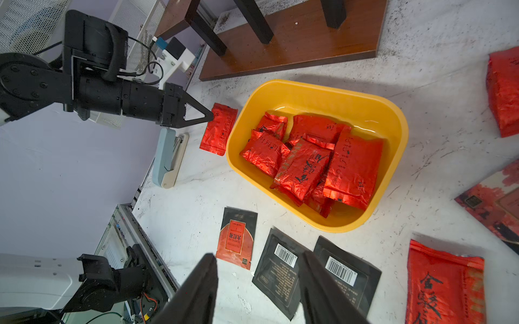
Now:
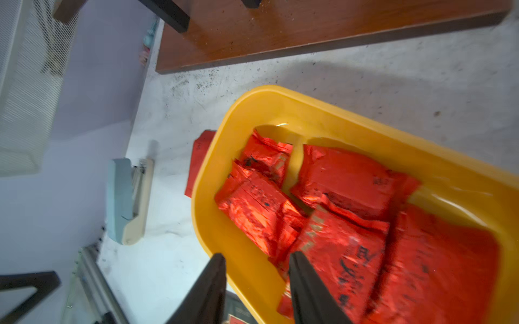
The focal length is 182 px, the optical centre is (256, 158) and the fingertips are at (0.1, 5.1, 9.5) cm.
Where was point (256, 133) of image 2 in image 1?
[266, 114]
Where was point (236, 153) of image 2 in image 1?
[254, 126]
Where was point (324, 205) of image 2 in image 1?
[303, 138]
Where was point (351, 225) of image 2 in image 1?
[315, 146]
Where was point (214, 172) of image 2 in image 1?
[239, 135]
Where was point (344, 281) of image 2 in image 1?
[306, 169]
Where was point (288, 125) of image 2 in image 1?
[285, 108]
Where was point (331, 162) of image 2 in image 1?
[307, 121]
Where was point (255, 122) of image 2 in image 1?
[266, 108]
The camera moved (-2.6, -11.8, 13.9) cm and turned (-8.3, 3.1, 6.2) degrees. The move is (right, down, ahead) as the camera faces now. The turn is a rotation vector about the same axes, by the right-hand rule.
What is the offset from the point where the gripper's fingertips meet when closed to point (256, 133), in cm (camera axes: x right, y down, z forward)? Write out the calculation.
Same point in image 1: (266, 114)
Lens distortion: small, but non-square pixels can throw off triangulation
Depth by eye ≈ 21.2 cm
Right of the camera ≈ 0.0 cm
Down from the camera ≈ -2.7 cm
Offset = (right, down, depth) − fingertips = (0.0, -2.7, 21.2) − (0.1, 5.1, 9.5) = (-0.1, -7.8, 11.7) cm
Would closing now pinch that exact spot? no
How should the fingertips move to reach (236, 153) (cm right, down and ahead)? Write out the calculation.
Same point in image 1: (254, 126)
Lens distortion: small, but non-square pixels can throw off triangulation
Depth by eye ≈ 20.9 cm
Right of the camera = (x − centre x) × depth / focal length = (236 − 256) × 20.9 / 182 = -2.3 cm
Down from the camera = (y − centre y) × depth / focal length = (153 − 158) × 20.9 / 182 = -0.6 cm
Offset = (right, down, depth) − fingertips = (-2.3, -0.6, 20.9) − (0.1, 5.1, 9.5) = (-2.4, -5.7, 11.4) cm
Would closing now pinch that exact spot? no
